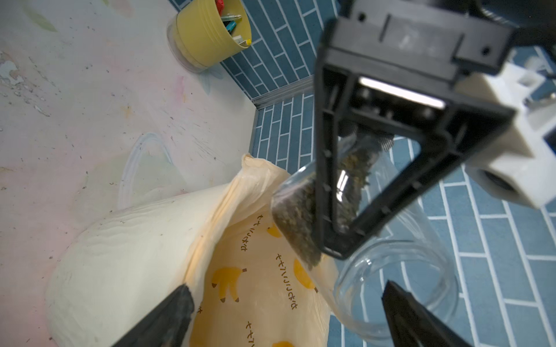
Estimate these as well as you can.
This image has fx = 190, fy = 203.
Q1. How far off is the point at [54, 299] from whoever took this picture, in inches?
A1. Maybe 9 in.

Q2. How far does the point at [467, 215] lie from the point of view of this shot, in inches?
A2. 15 in or so.

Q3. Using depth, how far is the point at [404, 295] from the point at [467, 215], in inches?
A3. Approximately 17 in.

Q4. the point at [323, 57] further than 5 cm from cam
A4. Yes

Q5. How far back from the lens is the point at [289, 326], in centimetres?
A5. It's about 30 cm away.

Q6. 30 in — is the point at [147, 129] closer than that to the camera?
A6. Yes

